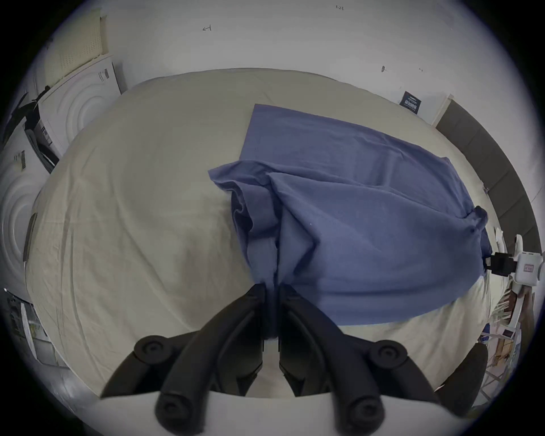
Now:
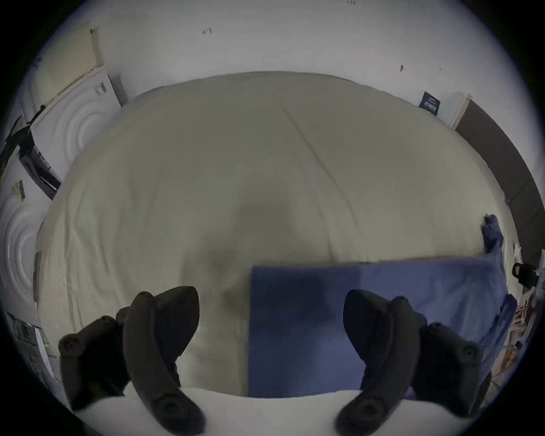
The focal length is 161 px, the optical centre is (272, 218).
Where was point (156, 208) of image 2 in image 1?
[164, 149]
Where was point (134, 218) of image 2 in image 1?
[144, 157]
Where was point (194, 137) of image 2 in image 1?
[195, 110]
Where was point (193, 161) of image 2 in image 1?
[194, 123]
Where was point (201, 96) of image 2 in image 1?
[199, 85]
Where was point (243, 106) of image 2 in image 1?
[234, 92]
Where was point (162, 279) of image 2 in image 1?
[163, 186]
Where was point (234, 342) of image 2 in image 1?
[210, 221]
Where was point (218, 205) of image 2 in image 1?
[211, 144]
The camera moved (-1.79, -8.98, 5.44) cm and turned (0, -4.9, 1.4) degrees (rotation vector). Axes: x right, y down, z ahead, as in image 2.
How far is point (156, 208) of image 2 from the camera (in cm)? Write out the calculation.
Match in image 1: (164, 149)
Lens distortion: too large to triangulate
Estimated depth ≈ 15.2 cm
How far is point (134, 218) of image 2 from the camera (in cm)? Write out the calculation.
Match in image 1: (144, 157)
Lens distortion: too large to triangulate
Estimated depth ≈ 14.5 cm
